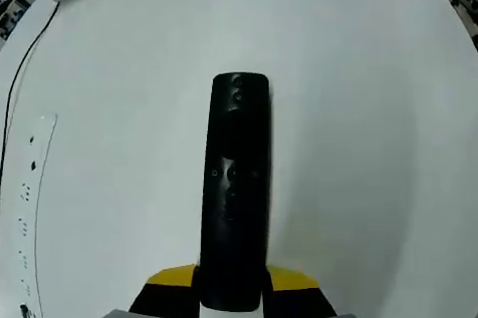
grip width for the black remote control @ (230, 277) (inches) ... 1.3
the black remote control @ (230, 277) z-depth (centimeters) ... 9.9
